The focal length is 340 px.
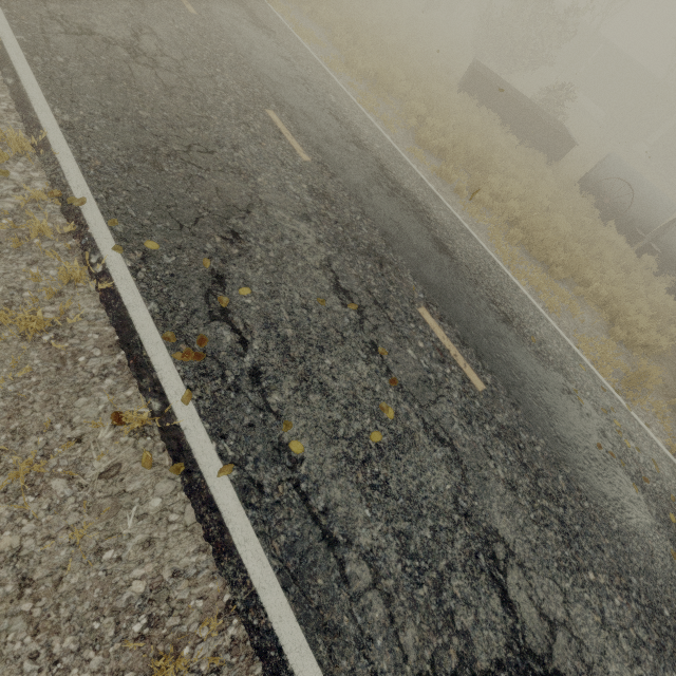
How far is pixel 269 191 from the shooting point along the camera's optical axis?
17.2 feet

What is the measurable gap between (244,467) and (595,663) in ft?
13.1

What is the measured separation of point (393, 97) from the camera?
457 inches

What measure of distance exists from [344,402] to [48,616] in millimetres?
2761

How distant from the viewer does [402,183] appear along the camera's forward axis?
762cm

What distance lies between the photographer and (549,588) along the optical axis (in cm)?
361

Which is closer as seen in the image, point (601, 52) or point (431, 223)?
point (431, 223)

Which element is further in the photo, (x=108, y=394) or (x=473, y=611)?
(x=473, y=611)

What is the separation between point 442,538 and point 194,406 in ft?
9.12

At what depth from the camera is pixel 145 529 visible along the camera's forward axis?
264 centimetres

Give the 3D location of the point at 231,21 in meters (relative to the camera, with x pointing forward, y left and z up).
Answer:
(8.29, 2.60, 7.76)

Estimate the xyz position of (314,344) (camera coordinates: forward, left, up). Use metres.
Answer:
(4.05, 0.28, -0.08)

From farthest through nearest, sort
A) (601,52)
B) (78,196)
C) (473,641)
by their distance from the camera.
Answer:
(601,52) → (78,196) → (473,641)

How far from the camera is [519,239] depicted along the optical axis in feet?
29.4

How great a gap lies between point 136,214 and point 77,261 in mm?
883

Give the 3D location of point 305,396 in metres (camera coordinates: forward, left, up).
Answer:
(3.65, 0.35, -0.63)

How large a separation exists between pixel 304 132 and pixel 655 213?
15.5 meters

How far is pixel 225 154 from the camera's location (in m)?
5.29

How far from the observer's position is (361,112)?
9.05m

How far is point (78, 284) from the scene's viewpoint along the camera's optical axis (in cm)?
344

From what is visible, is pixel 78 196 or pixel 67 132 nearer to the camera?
pixel 78 196

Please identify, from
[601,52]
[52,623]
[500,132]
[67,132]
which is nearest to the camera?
[52,623]
